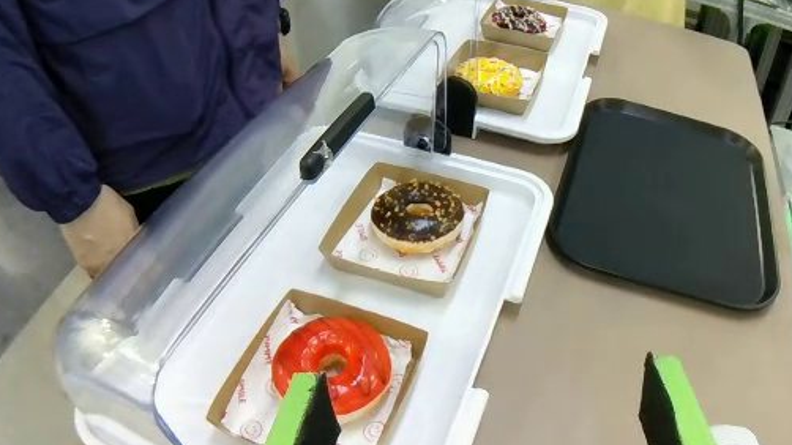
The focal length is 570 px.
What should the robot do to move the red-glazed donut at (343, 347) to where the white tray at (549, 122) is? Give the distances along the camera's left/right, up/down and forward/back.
right by 8.7in; up by 8.8in; forward by 12.1in
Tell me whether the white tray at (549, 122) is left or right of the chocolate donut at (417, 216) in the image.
right
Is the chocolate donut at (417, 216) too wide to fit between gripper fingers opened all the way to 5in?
no
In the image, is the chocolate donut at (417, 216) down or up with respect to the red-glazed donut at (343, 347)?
up
